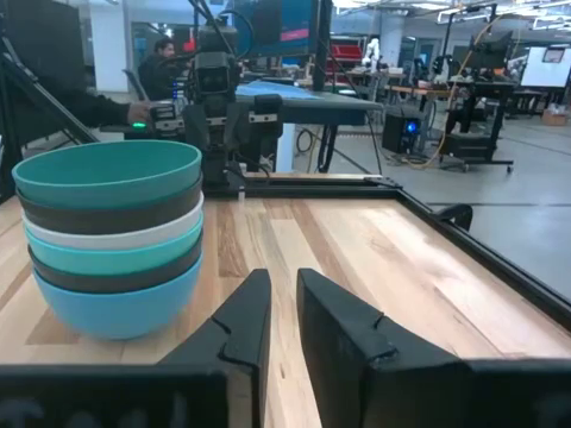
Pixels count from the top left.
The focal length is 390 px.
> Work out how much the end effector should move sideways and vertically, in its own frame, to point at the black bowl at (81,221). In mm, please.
To center the black bowl at (81,221) on the tool axis, the gripper moves 125 mm left and 42 mm down.
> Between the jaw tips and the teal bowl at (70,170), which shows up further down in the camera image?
The jaw tips are further down in the camera image.
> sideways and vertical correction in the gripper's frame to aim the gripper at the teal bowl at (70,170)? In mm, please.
To center the teal bowl at (70,170) on the tool axis, the gripper moves 175 mm left and 31 mm down.
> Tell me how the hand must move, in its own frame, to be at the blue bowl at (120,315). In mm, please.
The TCP reaches the blue bowl at (120,315) after a tool-frame translation of 108 mm left, 123 mm down and 158 mm forward.
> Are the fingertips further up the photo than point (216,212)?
No.
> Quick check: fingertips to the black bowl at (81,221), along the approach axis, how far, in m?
The forward distance from the fingertips along the tool axis to the black bowl at (81,221) is 0.153 m.
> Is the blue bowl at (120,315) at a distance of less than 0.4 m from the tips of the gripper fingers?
yes
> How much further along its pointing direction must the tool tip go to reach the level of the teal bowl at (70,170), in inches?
The fingertips would come level with the teal bowl at (70,170) after a forward move of 10.1 in.
